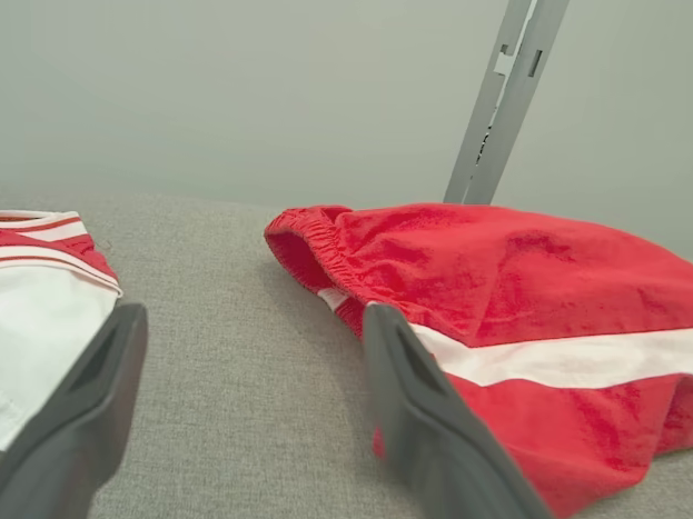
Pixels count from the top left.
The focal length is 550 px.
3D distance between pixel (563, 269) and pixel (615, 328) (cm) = 4
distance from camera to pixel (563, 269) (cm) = 32
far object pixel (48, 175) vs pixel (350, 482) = pixel (48, 175)
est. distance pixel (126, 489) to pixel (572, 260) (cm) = 26
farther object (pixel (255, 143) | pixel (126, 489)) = pixel (255, 143)
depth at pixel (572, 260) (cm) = 33
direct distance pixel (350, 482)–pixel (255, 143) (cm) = 61
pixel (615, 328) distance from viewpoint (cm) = 31
